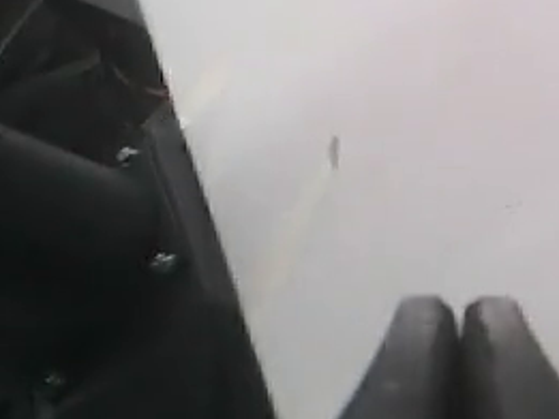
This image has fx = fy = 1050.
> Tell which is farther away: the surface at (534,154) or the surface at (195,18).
surface at (195,18)
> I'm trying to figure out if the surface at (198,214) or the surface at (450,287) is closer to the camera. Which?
surface at (450,287)
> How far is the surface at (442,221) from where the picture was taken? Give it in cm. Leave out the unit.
36.1
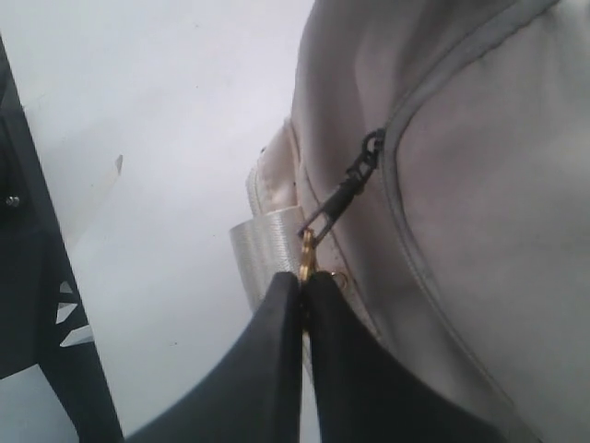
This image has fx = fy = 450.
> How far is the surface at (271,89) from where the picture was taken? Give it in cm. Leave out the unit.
32.0
